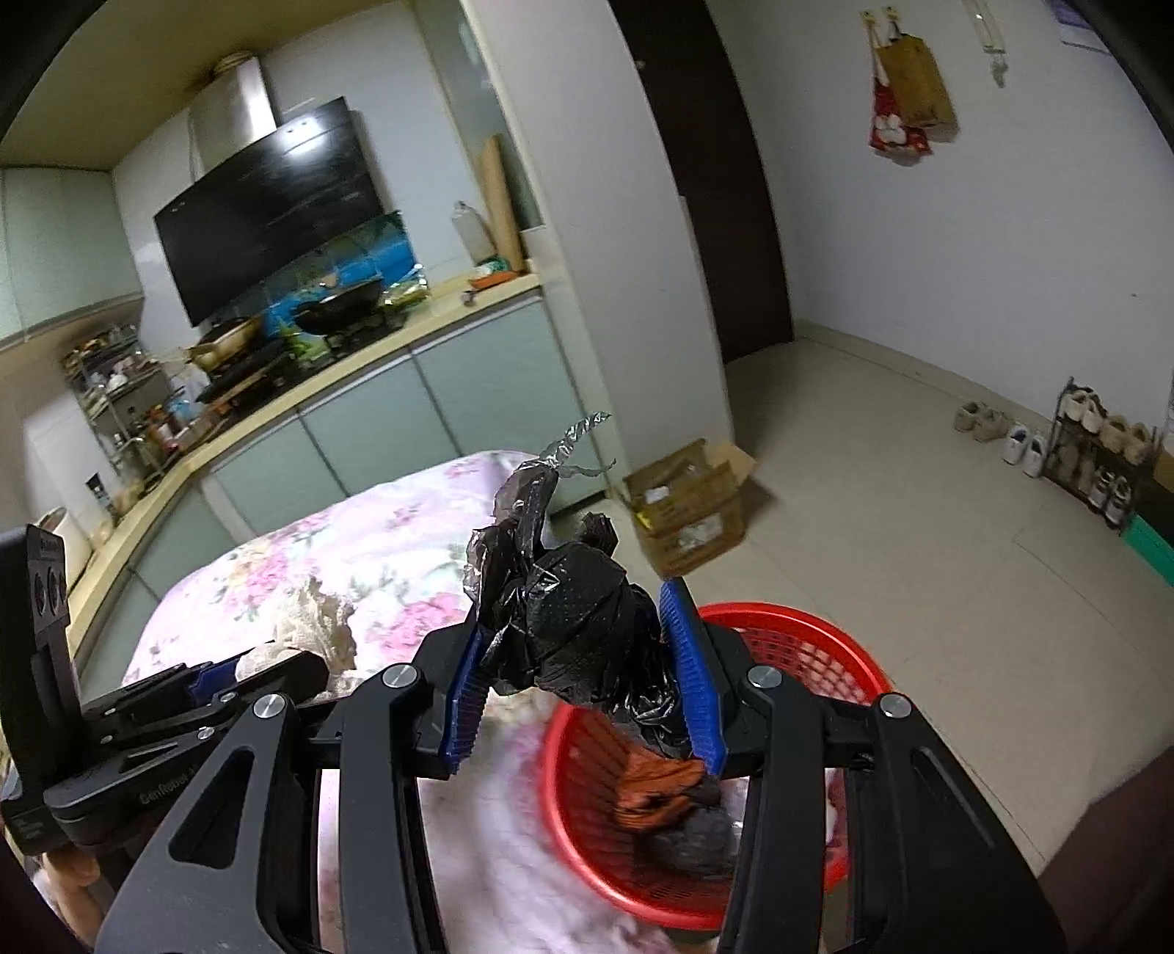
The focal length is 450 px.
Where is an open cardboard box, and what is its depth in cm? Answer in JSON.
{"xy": [690, 505], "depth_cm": 107.7}
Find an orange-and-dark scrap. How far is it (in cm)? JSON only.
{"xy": [659, 795], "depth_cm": 25.0}
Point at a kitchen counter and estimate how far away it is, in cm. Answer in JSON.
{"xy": [332, 373], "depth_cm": 104.5}
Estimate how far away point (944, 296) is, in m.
1.204
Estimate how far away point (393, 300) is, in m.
1.422
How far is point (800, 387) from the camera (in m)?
1.747
